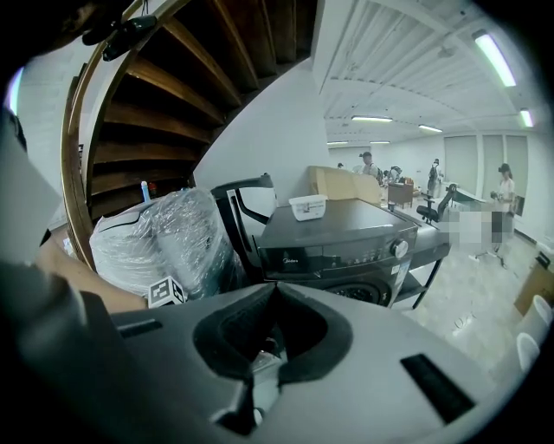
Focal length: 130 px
Identify whichever of the surface at 254,185 and the surface at 330,210 lies farther from the camera.
the surface at 254,185
Please report the distance between the lens and the surface at 184,230. Round it. Don't use digits.
forty centimetres
Which would the camera see as farther away: the surface at 300,146 or the surface at 359,110?
the surface at 359,110
Please report the distance between the lens and the surface at 259,175. Round it. Don't use digits.
one hundred fifty-one centimetres
What is the distance between the camera and the surface at 235,133? Round it. Don't use digits.
one hundred thirty-two centimetres
Next, the distance between the surface at 300,146 and the surface at 330,210. Round it. Don't use digits.
one hundred seven centimetres
What's the 3D distance the surface at 184,230 to the surface at 359,110? Round it. Don't use digits.
four hundred twenty-four centimetres
